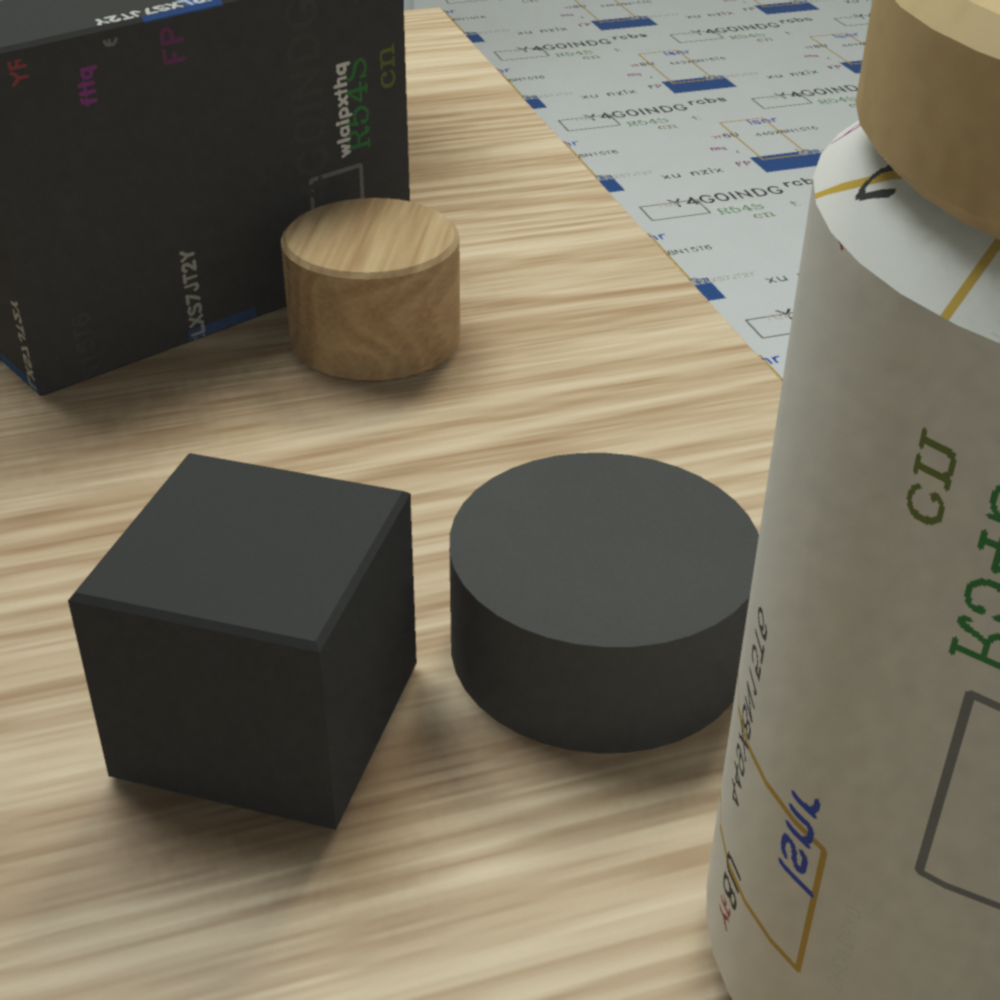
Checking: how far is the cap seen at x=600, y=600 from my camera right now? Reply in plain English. It's 0.200 m away.
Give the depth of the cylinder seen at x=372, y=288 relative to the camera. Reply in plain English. Estimated at 0.274 m.
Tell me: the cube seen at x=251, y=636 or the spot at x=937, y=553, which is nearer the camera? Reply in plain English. The spot at x=937, y=553 is in front.
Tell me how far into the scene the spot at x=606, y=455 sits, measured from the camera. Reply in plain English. I'd say 0.230 m.
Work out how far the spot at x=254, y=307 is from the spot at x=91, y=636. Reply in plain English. About 0.138 m, straight-line.
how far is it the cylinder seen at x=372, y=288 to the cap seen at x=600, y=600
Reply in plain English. Around 0.101 m.
